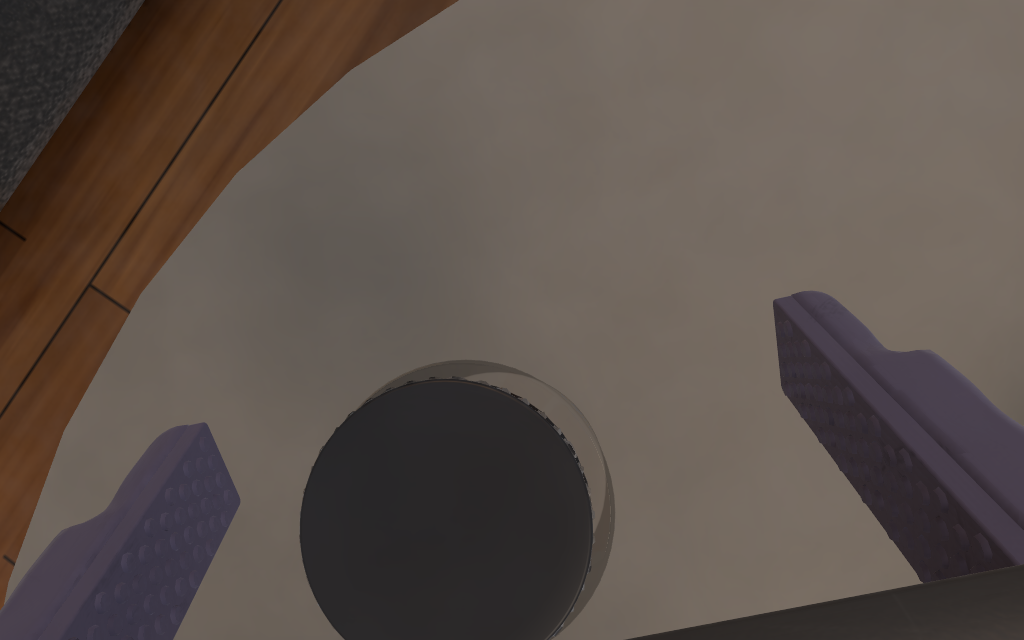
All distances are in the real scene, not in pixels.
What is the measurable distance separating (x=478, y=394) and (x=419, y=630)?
61 millimetres

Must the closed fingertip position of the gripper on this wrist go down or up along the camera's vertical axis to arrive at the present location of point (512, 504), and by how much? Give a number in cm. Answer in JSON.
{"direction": "down", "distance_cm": 3.0}

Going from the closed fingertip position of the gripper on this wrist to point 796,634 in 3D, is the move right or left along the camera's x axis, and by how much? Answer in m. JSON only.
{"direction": "right", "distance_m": 0.025}

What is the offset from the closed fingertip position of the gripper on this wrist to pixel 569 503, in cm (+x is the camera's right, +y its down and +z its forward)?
(1.8, 3.0, 4.3)

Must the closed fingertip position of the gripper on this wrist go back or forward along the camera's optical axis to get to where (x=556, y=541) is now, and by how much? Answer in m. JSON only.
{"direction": "forward", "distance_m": 0.042}

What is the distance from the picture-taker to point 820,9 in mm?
334

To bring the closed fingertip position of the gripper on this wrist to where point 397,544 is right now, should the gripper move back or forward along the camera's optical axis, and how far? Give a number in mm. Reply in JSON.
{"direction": "forward", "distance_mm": 46}

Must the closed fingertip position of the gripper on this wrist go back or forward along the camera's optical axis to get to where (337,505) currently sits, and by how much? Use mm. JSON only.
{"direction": "forward", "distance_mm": 48}

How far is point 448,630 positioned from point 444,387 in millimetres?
61

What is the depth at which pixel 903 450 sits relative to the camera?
9.8cm

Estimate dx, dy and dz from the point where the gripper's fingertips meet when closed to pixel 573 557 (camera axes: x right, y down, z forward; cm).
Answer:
(1.9, 4.3, 4.1)

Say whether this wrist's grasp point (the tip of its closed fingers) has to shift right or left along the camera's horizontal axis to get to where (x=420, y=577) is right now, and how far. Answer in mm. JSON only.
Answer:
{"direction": "left", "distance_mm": 20}

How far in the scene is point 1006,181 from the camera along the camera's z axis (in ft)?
1.048

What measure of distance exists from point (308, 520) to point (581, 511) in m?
0.071

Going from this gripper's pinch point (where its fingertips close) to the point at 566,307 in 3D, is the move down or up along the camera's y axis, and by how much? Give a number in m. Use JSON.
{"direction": "up", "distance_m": 0.022}

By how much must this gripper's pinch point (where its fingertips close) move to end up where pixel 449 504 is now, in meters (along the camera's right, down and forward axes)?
(-0.012, 0.031, 0.045)

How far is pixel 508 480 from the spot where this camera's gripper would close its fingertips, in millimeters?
51

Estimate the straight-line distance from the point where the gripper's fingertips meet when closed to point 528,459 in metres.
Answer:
0.049

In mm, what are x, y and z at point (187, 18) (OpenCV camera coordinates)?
(-472, -438, 1121)

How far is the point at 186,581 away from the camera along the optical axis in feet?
0.434
